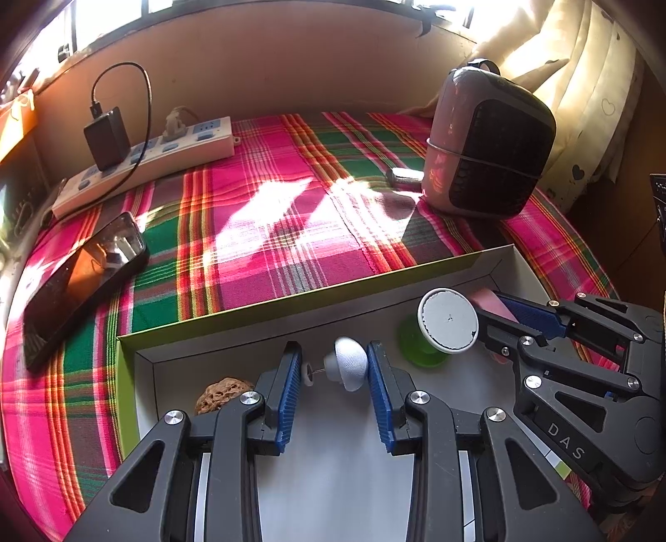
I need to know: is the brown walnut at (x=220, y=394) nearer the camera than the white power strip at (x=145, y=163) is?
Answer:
Yes
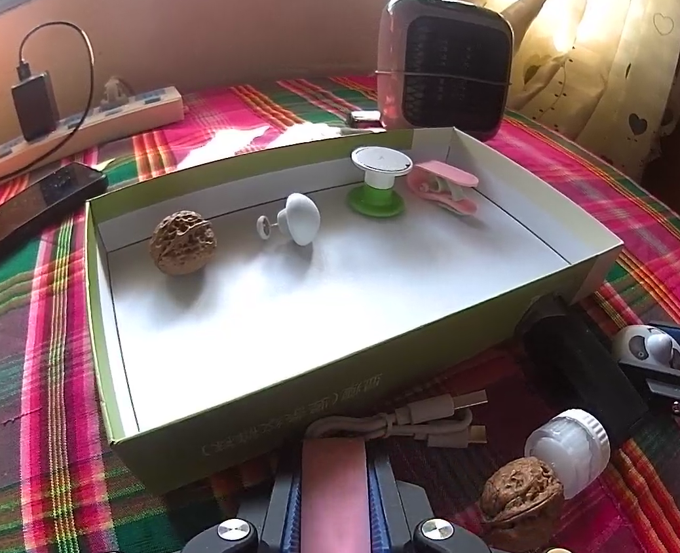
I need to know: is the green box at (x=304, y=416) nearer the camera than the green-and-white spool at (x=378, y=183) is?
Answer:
Yes
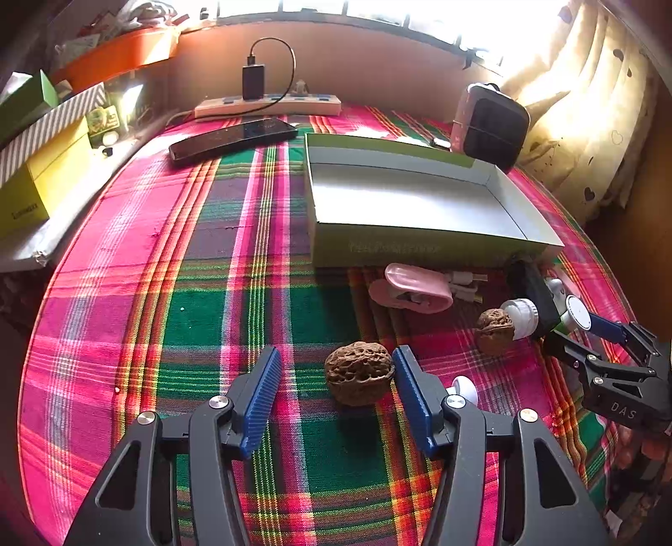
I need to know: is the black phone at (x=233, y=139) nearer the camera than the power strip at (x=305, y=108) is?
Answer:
Yes
